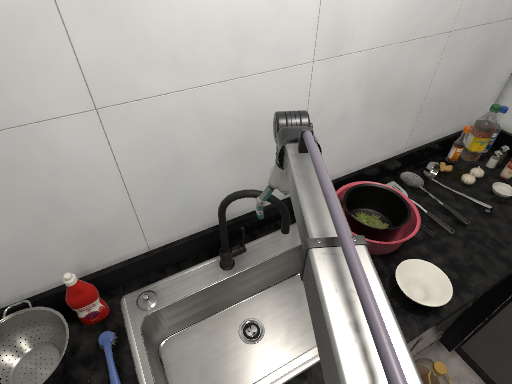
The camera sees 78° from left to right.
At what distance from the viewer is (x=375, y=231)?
3.505 ft

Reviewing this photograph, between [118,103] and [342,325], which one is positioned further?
[118,103]

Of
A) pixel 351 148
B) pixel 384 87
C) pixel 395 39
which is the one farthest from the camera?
pixel 351 148

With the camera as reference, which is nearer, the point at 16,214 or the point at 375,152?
the point at 16,214

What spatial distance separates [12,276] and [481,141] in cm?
185.6

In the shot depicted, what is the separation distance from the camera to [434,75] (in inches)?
47.20

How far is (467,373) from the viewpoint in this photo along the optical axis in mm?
1576

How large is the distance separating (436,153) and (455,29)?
62.3 centimetres

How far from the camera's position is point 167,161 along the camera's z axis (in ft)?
2.825

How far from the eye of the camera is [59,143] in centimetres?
69.8

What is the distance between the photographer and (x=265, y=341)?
1078mm

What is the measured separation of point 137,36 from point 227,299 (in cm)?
87.1

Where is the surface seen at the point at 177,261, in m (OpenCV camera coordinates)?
(-0.275, 0.243, 1.107)

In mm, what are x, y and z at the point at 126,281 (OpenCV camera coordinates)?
(-428, 296, 1044)

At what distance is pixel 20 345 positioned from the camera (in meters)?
0.867

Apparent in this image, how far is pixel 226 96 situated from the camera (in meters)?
0.826

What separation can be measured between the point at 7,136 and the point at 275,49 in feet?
2.077

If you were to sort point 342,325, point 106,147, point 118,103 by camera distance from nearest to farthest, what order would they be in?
point 342,325 → point 118,103 → point 106,147

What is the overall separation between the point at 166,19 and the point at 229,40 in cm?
15.1

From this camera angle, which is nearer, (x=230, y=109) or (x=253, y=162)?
(x=230, y=109)

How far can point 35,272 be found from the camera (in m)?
0.875

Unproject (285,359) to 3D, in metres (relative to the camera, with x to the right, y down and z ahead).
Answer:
(0.097, 0.549, 1.036)

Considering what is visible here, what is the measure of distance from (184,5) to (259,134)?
40.6 centimetres
